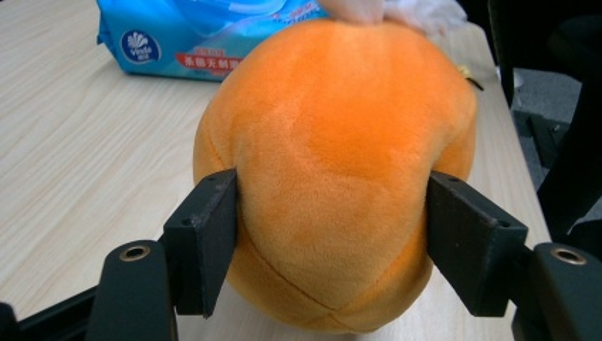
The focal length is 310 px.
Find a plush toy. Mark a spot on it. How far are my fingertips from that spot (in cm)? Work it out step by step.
Where the fingertips would meet: at (327, 191), depth ≈ 11.4 cm
Plush toy: at (340, 115), depth ≈ 7.8 cm
Ahead = object depth - fingertip depth = 7.8 - 11.4 = -3.6 cm
Right of the fingertips ≈ 0.0 cm
Down from the fingertips ≈ -2.1 cm
Distance = √(ahead² + right² + down²) = √((-3.6)² + 0.0² + (-2.1)²) = 4.2 cm
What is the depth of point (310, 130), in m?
0.078
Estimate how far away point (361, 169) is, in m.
0.075
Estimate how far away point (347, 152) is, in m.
0.076
